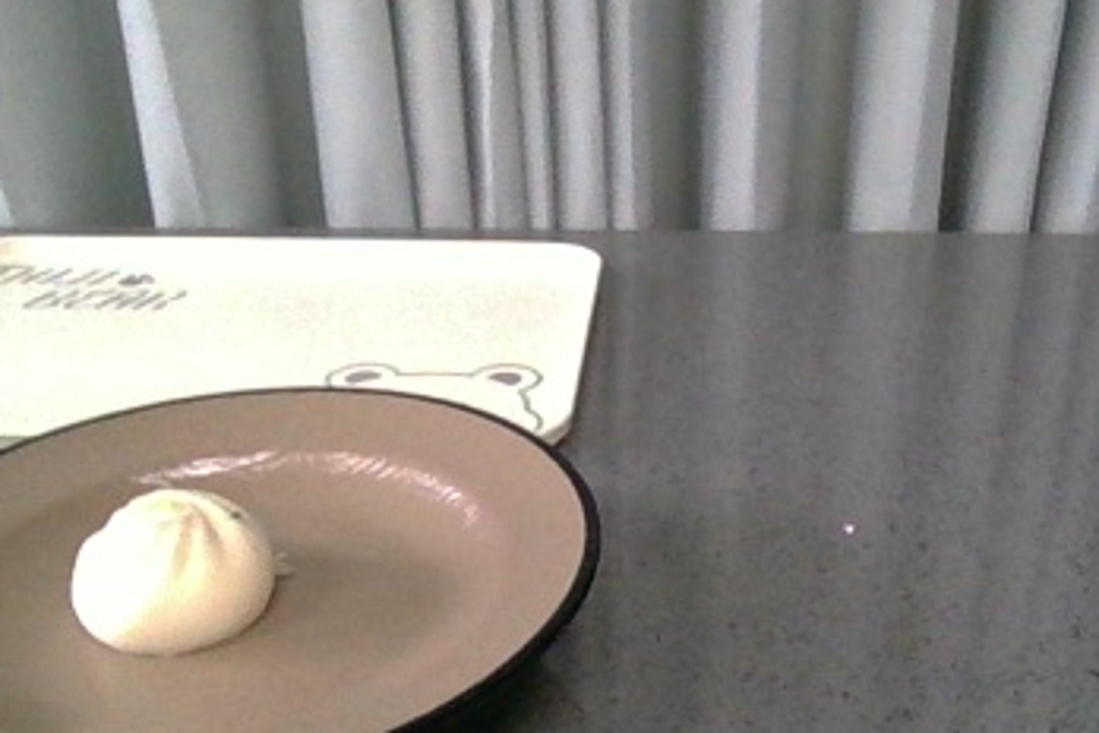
> Work out how far the tray at x=159, y=317 is from the camera's viewpoint. Measure in mm. Return JSON.
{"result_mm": 664}
> How much is the width of the bun at x=178, y=573? Measure in mm. Return JSON.
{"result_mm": 57}
> Depth reading at the plate at x=412, y=573? Measure in mm. Return JSON.
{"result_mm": 407}
